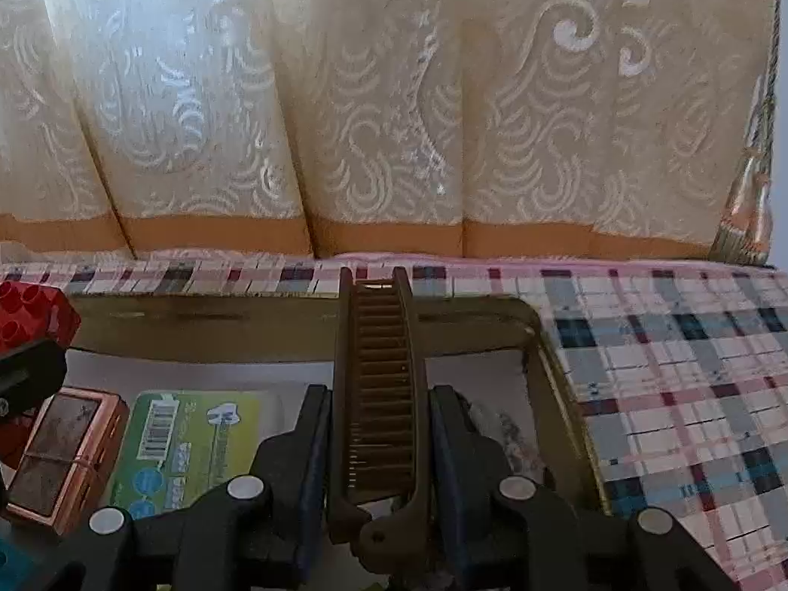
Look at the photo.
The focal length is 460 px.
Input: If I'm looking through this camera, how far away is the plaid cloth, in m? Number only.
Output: 0.186
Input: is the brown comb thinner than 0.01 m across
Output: no
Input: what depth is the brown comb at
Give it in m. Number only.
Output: 0.113
